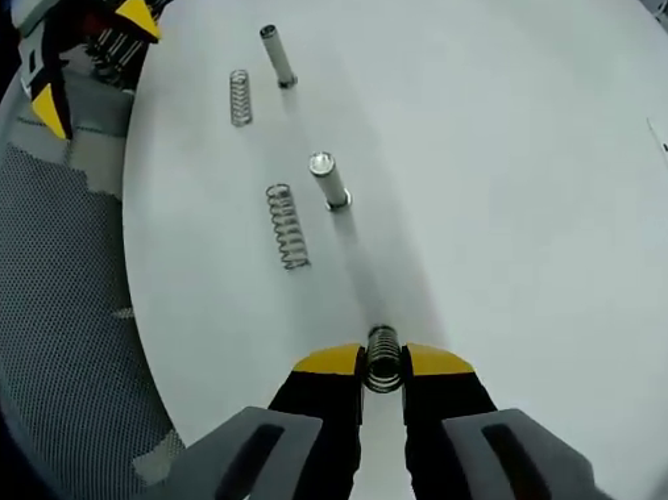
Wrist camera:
* **the spring located at (384,355) z distance from camera (centimetres):** 11.8
* **camera-to-surface at (455,88) distance (centimetres):** 17.2
* **depth reading for the surface at (261,323) (centimetres):** 16.9
* **Euclidean the spring located at (384,355)–the surface at (261,323) (centimetres):** 8.5
* **line length the surface at (222,323) to the surface at (331,136) (centimetres):** 14.6
* **sensor-to-surface at (331,136) distance (centimetres):** 18.0
* **the surface at (600,342) camera distance (centimetres):** 12.9
